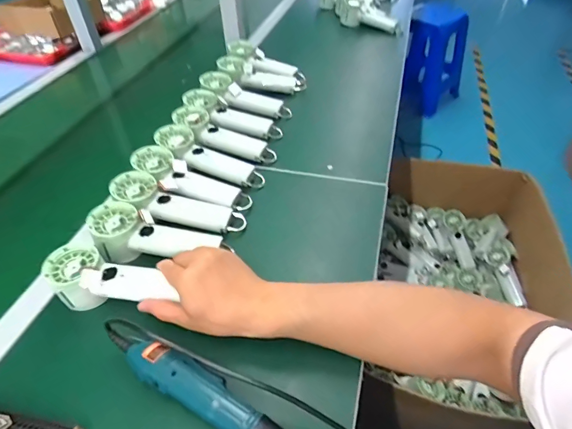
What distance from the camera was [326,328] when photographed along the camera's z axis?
15.14 inches

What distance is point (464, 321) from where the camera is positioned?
0.36 meters

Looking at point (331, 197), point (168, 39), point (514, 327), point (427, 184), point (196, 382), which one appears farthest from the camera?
point (168, 39)

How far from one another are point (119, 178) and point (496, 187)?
1088mm

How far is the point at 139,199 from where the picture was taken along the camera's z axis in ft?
1.87

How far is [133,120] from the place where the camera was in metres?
1.28

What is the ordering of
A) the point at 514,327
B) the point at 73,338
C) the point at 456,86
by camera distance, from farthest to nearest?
the point at 456,86 > the point at 73,338 > the point at 514,327

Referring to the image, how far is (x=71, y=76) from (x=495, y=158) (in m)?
2.06

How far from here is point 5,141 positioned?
108.7cm

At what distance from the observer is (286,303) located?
39.6 centimetres

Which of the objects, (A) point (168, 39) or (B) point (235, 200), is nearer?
(B) point (235, 200)

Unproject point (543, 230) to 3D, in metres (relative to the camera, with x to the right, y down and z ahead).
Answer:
(0.791, 0.048, 1.191)

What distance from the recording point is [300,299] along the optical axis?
0.39 m

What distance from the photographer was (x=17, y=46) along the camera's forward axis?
3.619 feet

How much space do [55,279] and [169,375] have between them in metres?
0.19

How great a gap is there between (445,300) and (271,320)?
0.17m

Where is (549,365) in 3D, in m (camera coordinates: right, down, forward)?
(0.194, 0.111, 0.286)

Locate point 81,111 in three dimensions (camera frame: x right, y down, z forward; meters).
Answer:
(-0.640, -0.323, 1.212)

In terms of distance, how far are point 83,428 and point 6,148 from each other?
39.86 inches

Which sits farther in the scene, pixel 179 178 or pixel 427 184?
pixel 427 184

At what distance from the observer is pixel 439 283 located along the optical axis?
1090 mm

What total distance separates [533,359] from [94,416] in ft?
1.31

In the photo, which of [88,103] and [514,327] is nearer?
[514,327]
